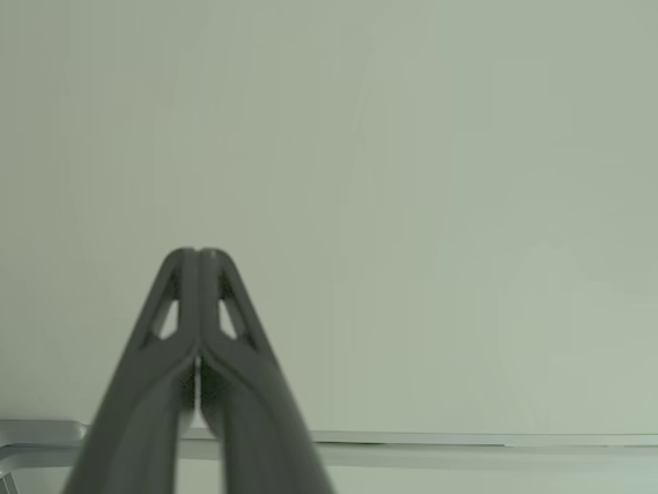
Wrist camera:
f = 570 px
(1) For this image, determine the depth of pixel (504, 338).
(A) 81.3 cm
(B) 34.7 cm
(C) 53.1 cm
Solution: (A) 81.3 cm
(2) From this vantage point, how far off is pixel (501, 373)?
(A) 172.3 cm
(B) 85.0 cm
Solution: (B) 85.0 cm
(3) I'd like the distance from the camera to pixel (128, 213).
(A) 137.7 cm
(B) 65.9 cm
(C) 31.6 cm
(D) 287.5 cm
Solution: (B) 65.9 cm
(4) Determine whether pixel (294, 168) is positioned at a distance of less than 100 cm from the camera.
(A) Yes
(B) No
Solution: (A) Yes
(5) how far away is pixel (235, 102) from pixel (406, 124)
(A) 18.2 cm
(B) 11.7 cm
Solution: (A) 18.2 cm
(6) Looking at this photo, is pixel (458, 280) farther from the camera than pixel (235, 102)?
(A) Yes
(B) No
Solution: (A) Yes
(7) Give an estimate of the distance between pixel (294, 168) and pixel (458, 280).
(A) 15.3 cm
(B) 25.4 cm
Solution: (B) 25.4 cm
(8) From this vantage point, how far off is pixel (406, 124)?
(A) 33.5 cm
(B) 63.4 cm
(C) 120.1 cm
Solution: (B) 63.4 cm
